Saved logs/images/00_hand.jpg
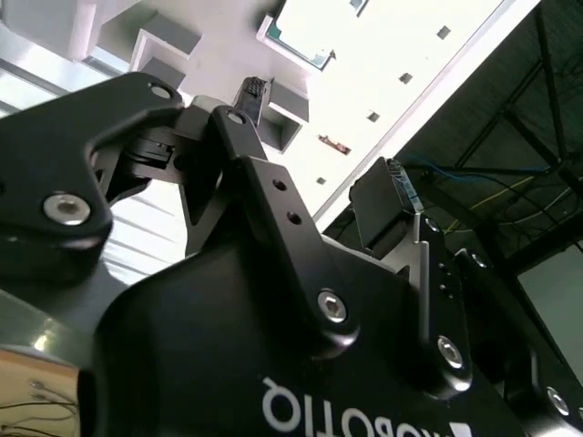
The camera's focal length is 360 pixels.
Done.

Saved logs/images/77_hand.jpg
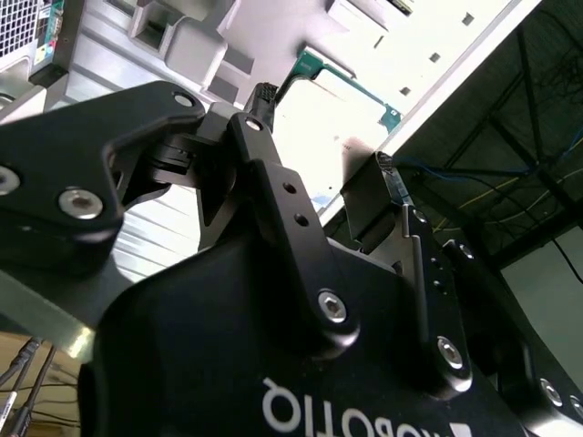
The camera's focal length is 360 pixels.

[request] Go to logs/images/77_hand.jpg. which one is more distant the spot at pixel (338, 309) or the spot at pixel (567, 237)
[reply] The spot at pixel (567, 237)
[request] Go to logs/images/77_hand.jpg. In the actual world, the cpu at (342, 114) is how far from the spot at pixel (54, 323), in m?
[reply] 0.121m
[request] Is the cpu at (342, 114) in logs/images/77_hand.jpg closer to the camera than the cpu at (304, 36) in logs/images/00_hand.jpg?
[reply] Yes
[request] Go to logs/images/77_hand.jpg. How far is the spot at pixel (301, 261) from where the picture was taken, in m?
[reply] 0.074m
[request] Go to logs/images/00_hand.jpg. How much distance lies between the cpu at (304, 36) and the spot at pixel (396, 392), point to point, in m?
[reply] 0.250m
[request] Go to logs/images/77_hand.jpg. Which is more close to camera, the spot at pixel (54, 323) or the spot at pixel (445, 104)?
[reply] The spot at pixel (54, 323)
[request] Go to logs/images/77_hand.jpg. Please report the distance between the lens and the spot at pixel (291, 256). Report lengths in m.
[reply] 0.074m
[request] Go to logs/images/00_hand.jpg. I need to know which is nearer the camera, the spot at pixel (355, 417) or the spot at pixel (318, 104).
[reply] The spot at pixel (355, 417)
